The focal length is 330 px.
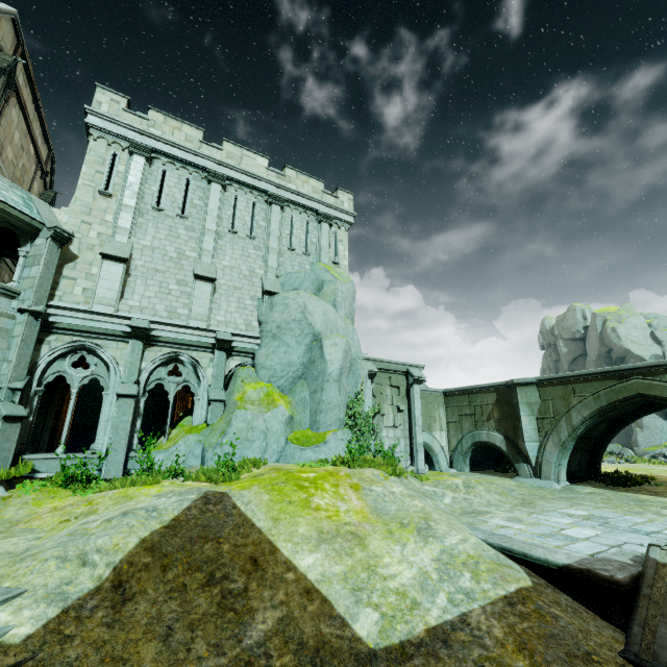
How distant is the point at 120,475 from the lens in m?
11.5

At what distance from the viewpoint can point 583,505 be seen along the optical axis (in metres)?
11.1

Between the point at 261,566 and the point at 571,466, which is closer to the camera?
the point at 261,566

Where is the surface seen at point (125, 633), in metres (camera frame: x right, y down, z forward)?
(-2.72, 3.92, 4.37)

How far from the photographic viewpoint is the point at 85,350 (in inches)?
493

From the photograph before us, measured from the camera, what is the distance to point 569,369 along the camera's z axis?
160 ft

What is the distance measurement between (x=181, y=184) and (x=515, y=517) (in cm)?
1883

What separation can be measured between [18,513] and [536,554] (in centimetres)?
1212

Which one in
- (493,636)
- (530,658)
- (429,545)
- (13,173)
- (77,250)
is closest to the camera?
(530,658)

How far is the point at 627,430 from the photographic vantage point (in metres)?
37.4

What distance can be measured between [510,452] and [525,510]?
23.5 ft

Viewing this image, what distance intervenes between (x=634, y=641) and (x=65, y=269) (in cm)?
1794

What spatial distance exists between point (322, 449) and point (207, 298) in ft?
26.7

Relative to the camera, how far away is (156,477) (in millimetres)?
10070

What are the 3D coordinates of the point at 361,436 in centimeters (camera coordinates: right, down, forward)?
(118, 440, 1430)

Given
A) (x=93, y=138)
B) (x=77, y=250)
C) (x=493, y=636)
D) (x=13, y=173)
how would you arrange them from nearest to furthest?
(x=493, y=636)
(x=77, y=250)
(x=93, y=138)
(x=13, y=173)

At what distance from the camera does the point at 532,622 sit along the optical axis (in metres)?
5.17

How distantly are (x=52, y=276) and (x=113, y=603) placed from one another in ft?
38.2

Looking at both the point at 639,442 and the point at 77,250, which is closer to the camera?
the point at 77,250

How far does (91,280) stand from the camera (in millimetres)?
12984

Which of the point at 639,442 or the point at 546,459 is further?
the point at 639,442

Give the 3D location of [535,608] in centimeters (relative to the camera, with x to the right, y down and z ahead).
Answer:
(331, 450, 547)

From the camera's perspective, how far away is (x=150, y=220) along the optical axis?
15.0 m
